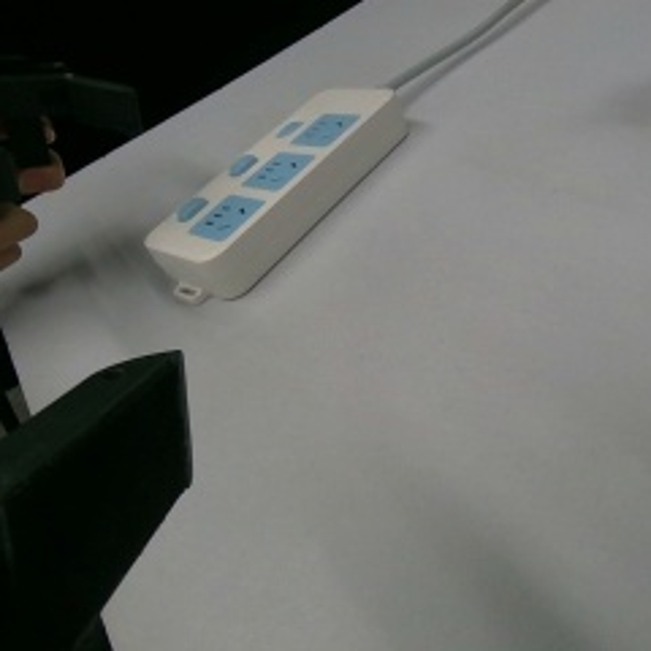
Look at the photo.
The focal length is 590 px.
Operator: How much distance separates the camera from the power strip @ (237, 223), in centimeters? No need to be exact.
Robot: It's roughly 30 centimeters from the lens.
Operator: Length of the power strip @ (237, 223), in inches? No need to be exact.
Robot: Roughly 7 inches.
